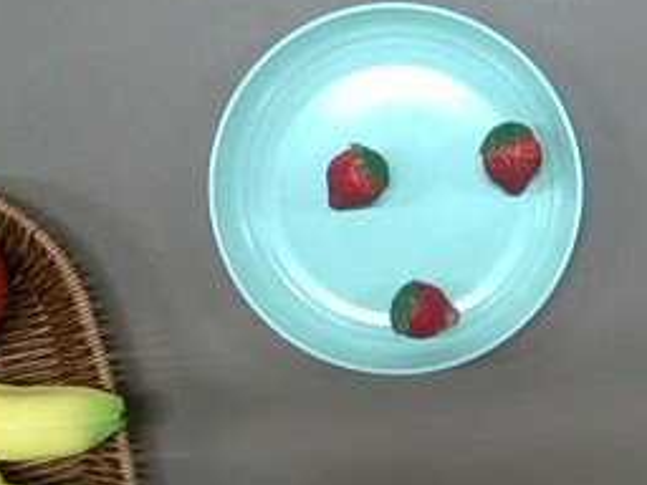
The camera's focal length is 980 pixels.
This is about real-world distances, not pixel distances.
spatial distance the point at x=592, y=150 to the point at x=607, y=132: 1.3 cm.
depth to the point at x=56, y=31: 56.0 cm.
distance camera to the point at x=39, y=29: 56.2 cm.
